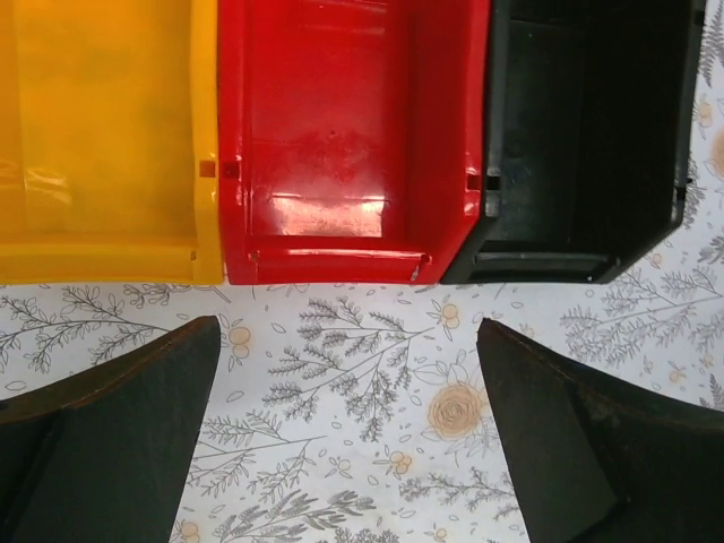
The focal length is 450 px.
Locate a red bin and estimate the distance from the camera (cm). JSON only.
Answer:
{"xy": [339, 136], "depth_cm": 27.2}

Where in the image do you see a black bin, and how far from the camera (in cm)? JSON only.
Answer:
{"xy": [589, 125], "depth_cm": 29.4}

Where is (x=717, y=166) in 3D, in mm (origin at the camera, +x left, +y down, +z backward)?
(-277, -82, -332)

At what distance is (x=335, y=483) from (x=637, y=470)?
26.2 centimetres

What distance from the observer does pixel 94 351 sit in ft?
0.847

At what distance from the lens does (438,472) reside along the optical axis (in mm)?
313

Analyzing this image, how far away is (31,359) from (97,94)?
0.155m

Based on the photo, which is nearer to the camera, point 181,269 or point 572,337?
point 181,269

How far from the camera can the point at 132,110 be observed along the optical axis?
24.7cm

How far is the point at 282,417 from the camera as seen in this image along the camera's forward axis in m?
0.286

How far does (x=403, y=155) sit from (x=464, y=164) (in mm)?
76

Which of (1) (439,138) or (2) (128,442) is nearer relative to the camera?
(2) (128,442)

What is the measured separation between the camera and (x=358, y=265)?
0.242m

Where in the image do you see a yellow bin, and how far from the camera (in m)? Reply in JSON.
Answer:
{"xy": [101, 136], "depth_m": 0.245}

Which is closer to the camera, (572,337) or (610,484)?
(610,484)

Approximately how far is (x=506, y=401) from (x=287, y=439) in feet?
0.650

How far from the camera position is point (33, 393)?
84 mm

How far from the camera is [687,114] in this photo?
0.757 feet

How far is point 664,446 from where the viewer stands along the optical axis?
0.203 feet

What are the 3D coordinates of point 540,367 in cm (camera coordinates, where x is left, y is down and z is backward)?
(-4.3, 2.1, -10.2)
